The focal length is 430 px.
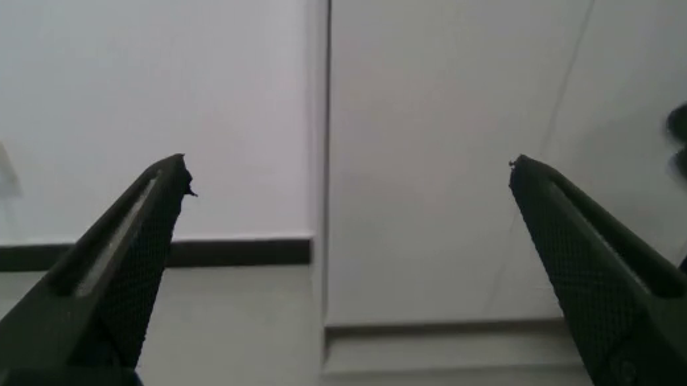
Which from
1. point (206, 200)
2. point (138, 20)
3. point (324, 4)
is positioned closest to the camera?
point (324, 4)

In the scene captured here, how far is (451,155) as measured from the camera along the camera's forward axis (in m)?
0.413

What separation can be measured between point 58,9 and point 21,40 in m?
0.067

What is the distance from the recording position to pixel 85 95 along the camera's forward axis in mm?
554

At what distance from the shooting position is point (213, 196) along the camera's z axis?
26.11 inches

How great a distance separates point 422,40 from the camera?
13.50 inches

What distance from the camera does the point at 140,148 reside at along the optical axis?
1.984 feet

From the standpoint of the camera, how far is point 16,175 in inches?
23.82

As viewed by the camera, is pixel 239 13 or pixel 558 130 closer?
pixel 558 130

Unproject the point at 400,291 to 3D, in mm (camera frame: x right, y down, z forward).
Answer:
(66, 117, 519)

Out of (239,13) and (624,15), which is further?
(239,13)

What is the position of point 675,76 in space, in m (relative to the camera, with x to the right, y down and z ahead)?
(0.288, -0.102, 0.386)

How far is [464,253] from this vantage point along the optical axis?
1.623 ft

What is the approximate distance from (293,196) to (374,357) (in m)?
0.267

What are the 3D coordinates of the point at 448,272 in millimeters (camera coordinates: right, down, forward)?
(120, 93, 511)

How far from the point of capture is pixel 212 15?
519 mm

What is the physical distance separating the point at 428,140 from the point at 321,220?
0.431ft

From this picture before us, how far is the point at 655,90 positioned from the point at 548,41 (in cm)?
11.8

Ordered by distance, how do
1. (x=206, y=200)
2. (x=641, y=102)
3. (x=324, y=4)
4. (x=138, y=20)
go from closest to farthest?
(x=324, y=4), (x=641, y=102), (x=138, y=20), (x=206, y=200)

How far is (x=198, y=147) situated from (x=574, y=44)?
18.78 inches

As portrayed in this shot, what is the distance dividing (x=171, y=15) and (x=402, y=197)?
36.3cm

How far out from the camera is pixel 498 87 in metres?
0.377

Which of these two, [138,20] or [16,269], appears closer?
[138,20]
